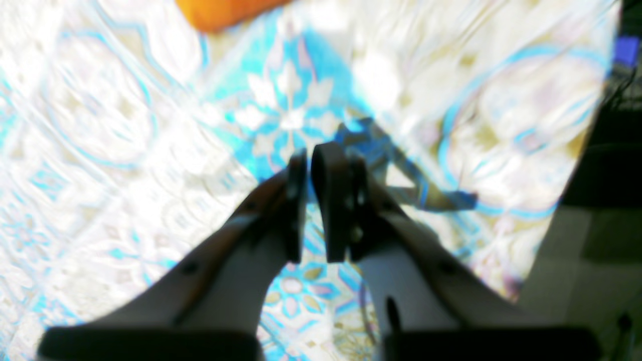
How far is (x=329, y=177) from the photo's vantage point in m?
0.091

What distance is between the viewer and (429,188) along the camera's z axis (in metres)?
0.160

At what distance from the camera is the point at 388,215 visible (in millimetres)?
84

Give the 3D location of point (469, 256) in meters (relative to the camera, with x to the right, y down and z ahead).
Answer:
(0.091, 0.047, 0.172)

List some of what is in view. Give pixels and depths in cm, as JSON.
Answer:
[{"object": "patterned tablecloth", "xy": [100, 125], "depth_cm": 18.1}]

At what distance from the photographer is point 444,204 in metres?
0.162

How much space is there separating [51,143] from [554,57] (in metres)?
0.315

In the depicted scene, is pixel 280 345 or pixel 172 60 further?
pixel 280 345

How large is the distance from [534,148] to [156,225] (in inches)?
10.03

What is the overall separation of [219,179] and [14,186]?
194mm

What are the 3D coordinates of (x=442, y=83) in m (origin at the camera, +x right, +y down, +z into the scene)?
(0.058, -0.050, 0.137)

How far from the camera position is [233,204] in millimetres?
190

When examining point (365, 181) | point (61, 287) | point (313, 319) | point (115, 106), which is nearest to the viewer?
point (365, 181)

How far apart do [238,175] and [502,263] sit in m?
0.178

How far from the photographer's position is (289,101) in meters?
0.154

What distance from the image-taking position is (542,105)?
0.132 m

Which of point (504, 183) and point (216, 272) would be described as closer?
point (216, 272)

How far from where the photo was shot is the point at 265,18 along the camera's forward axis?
139mm
